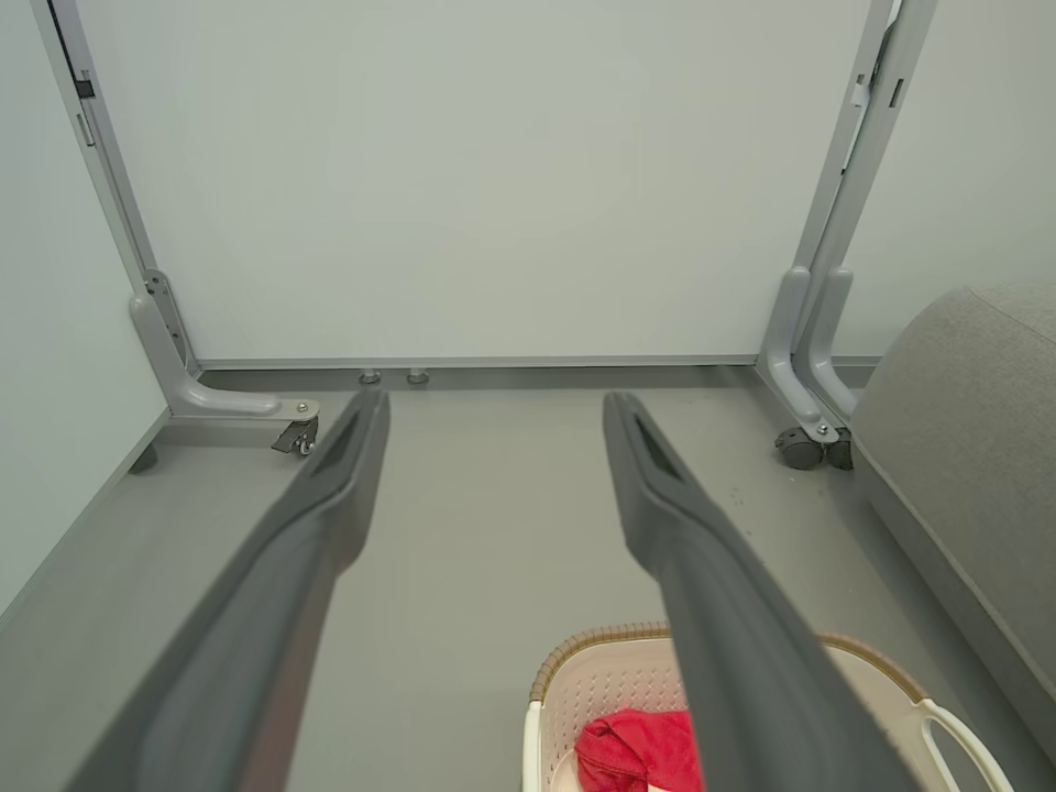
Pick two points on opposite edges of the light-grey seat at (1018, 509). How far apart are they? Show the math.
Real size: about 39.7 cm
Endpoints: (1018, 286), (1018, 710)
Size in pixels = 710 - 286 = 424 px
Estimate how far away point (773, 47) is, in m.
0.653
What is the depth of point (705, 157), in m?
0.726
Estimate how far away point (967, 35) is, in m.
0.641
